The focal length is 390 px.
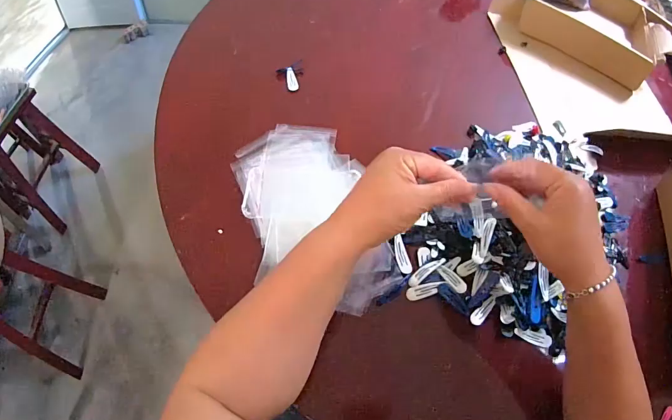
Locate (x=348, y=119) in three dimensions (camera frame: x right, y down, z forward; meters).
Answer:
(0.015, -0.121, 0.512)

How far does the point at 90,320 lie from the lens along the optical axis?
119.4 cm

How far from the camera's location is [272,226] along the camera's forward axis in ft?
1.397

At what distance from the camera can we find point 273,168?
1.525 ft

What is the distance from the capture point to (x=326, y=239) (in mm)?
318

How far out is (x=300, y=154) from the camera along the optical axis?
47.8 centimetres

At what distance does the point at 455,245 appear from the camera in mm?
402

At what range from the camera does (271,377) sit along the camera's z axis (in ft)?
0.985

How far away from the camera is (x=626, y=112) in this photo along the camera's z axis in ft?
1.752

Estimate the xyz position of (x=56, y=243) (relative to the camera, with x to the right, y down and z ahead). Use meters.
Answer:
(-1.243, 0.146, 1.380)

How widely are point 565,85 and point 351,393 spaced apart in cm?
58.8

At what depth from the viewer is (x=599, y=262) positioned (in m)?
0.255

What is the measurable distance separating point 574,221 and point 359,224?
175 millimetres

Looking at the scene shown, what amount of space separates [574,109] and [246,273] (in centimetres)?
54.8

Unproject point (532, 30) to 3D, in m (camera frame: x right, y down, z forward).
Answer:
(0.361, -0.343, 0.608)

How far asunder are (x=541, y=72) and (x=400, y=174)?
442 mm
